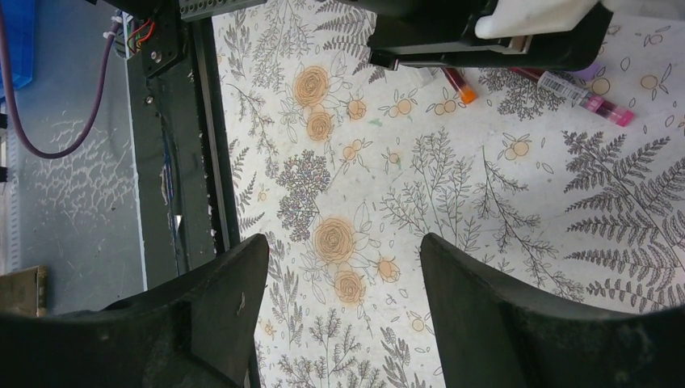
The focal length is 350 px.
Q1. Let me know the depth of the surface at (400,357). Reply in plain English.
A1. Seen from the camera, the surface at (400,357) lies at a depth of 27 centimetres.

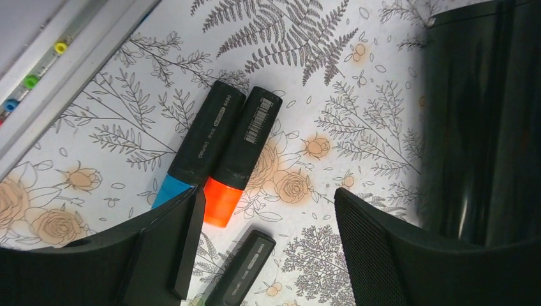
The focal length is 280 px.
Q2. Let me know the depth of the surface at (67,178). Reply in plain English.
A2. Seen from the camera, the surface at (67,178) lies at a depth of 18 centimetres.

